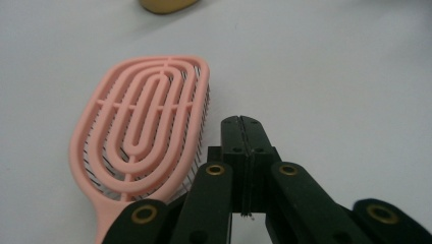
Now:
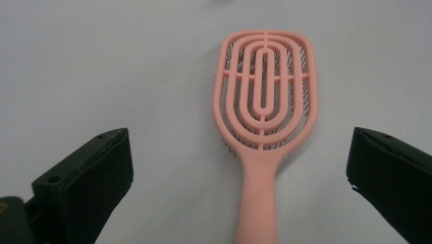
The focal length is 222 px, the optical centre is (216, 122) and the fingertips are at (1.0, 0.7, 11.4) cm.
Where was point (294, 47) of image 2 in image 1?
[190, 73]
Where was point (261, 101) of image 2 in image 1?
[134, 136]
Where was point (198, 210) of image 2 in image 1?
out of view
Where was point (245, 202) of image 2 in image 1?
out of view
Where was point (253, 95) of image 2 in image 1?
[127, 129]
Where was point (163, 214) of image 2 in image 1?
out of view
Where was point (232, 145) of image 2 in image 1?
[88, 195]
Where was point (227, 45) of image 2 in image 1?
[114, 71]
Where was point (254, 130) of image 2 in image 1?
[119, 174]
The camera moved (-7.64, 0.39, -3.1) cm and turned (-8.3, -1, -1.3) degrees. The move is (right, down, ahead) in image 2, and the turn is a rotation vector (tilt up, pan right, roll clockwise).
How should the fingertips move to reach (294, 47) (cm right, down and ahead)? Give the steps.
Match in image 1: (190, 73)
Lens distortion: small
Corrected for the turn = (190, 73) rotated by (8.3, 1, 1.3) degrees = (194, 37)
Shift in x = 194 - 294 = -100 px
Pixels from centre = 194 - 216 = -22 px
Depth = (focal length * move right - pixels from centre * move ahead) / shift = (222 * (-7.64) - (-22) * (-3.1)) / (-100) = (-1696.08 - 68.2) / (-100) = -1764.28 / (-100) = 17.6 cm
Right of the camera = (x - centre x) * depth / focal length = (294 - 216) * 17.6 / 222 = 6.2 cm
Down from the camera = (y - centre y) * depth / focal length = (47 - 122) * 17.6 / 222 = -5.9 cm
From the fingertips = (right, down, depth) - fingertips = (6.2, -5.9, 17.6) - (1.0, 0.7, 11.4) = (5.2, -6.6, 6.2) cm
Between the fingers? no
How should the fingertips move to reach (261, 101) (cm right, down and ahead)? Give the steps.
Match in image 1: (134, 136)
Lens distortion: small
Corrected for the turn = (134, 136) rotated by (8.3, 1, 1.3) degrees = (138, 102)
Shift in x = 138 - 261 = -123 px
Pixels from centre = 138 - 216 = -78 px
Depth = (focal length * move right - pixels from centre * move ahead) / shift = (222 * (-7.64) - (-78) * (-3.1)) / (-123) = (-1696.08 - 241.8) / (-123) = -1937.88 / (-123) = 15.8 cm
Right of the camera = (x - centre x) * depth / focal length = (261 - 216) * 15.8 / 222 = 3.2 cm
Down from the camera = (y - centre y) * depth / focal length = (101 - 122) * 15.8 / 222 = -1.5 cm
From the fingertips = (right, down, depth) - fingertips = (3.2, -1.5, 15.8) - (1.0, 0.7, 11.4) = (2.2, -2.2, 4.4) cm
Between the fingers? no
